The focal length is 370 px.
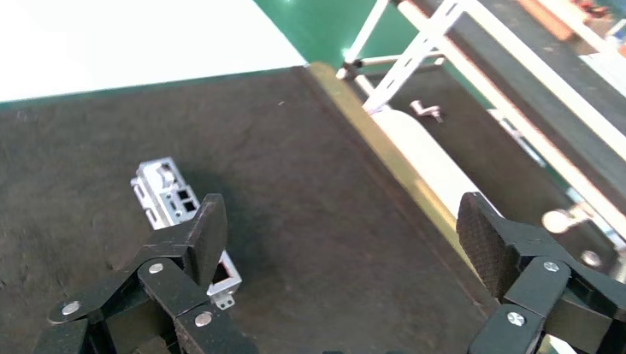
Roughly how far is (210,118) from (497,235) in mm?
328

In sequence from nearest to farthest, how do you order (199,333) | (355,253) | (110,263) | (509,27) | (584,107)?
(199,333)
(110,263)
(355,253)
(584,107)
(509,27)

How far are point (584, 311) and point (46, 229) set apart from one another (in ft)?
1.03

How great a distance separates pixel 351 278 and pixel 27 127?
30.6 cm

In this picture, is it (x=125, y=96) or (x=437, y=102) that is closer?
(x=125, y=96)

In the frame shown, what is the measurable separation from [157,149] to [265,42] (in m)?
0.45

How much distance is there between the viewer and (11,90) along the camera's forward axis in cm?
36.5

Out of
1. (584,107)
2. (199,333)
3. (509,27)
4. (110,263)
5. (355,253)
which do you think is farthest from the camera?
(509,27)

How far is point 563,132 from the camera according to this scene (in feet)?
2.71

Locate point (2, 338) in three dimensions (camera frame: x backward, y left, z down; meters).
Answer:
(-0.223, 0.186, 0.097)

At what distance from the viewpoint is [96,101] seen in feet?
1.13

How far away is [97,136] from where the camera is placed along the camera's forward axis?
32.5 centimetres

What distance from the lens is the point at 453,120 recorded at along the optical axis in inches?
54.83

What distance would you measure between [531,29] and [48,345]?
143.5 cm

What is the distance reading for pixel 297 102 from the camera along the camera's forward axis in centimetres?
46.9

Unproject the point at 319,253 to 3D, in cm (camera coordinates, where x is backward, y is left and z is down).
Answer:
(-36.0, -0.6, 7.5)

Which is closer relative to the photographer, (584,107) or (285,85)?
(285,85)

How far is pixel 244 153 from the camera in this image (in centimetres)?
38.9

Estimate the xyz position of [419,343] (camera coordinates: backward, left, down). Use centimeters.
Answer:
(-34.3, -10.0, 15.7)

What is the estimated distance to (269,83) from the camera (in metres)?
0.47

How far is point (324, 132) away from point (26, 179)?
295 millimetres

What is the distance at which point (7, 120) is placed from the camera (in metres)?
0.30

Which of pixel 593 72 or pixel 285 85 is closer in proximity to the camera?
pixel 285 85
